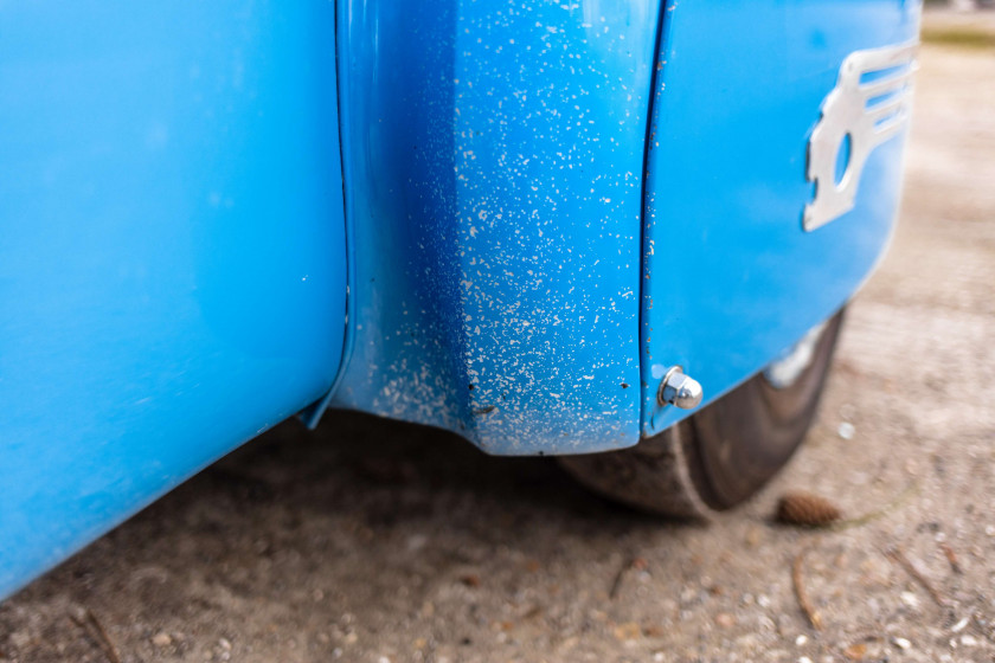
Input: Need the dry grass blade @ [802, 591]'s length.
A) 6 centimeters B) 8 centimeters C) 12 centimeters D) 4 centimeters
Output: A
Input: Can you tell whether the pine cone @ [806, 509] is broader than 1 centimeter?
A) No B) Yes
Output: B
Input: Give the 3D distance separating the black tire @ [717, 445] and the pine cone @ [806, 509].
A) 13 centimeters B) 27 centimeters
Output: A
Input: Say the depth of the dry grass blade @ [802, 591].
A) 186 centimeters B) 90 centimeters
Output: B
